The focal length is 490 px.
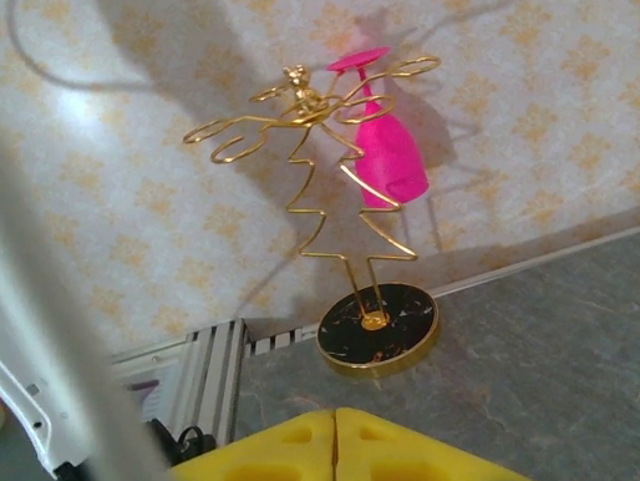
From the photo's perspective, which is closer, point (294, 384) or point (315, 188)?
point (294, 384)

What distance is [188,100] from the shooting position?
1.927 ft

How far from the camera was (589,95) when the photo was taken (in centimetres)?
60.7

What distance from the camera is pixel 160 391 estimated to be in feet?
2.13

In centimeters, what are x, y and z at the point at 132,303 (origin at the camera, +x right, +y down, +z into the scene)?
(-27.4, 9.2, 71.9)

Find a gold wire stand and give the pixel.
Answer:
(329,209)

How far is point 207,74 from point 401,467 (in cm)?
57.2

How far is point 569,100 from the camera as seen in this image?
0.61m

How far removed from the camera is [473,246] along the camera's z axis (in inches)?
27.69

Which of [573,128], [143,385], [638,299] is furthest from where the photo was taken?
[143,385]

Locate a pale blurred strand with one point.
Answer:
(44, 292)

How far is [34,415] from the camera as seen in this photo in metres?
0.35

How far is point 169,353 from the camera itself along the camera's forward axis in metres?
0.72

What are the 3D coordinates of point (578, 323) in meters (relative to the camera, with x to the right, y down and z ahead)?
(0.282, 0.091, 0.519)

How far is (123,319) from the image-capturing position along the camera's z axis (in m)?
0.73

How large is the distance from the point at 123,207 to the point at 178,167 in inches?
3.75

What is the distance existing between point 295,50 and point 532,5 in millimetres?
279

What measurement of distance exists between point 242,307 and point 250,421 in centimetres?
21.2

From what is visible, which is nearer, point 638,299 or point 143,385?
point 638,299
